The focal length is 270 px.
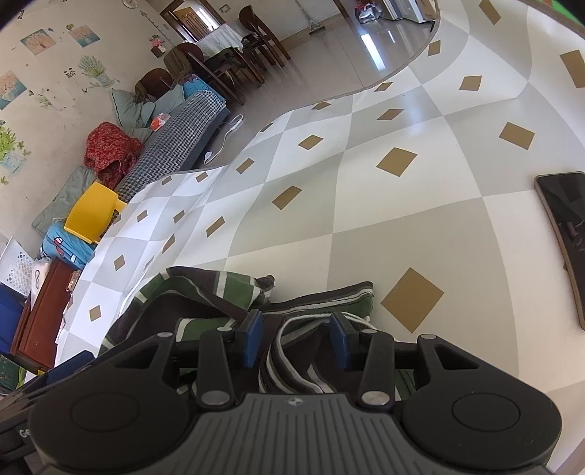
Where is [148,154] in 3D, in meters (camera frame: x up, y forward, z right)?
(0.561, 1.311, -0.824)

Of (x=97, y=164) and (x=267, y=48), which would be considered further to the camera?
(x=267, y=48)

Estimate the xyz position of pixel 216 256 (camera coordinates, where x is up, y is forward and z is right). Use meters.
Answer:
(-0.004, 0.427, -0.124)

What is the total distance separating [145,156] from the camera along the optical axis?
1292mm

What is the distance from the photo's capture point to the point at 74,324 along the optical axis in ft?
2.060

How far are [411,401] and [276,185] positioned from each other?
46.0 cm

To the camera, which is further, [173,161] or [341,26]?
[341,26]

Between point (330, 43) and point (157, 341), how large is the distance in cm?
317.5

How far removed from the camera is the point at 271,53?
2327 mm

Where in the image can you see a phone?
[569,234]

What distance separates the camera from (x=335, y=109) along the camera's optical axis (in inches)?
23.37

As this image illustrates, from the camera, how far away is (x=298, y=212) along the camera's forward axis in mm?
371

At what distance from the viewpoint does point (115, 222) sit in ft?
2.961

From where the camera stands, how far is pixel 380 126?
42.8cm

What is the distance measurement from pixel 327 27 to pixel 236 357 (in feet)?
14.938

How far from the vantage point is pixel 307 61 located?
83.87 inches

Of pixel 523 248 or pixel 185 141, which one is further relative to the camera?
pixel 185 141

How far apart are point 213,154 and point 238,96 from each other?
94.3 centimetres
